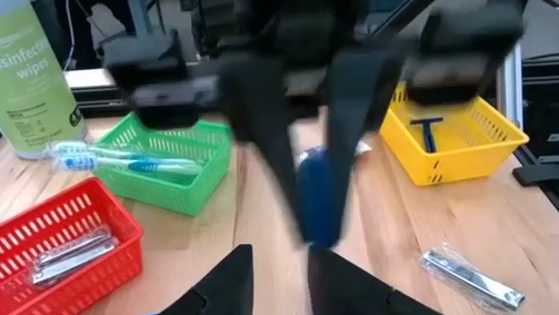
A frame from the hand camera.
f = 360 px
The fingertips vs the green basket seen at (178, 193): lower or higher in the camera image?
lower
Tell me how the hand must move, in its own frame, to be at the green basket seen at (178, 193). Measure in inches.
left: 3.3 in / down: 2.5 in / forward: 10.1 in
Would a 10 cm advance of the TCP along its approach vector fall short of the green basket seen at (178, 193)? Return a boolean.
true
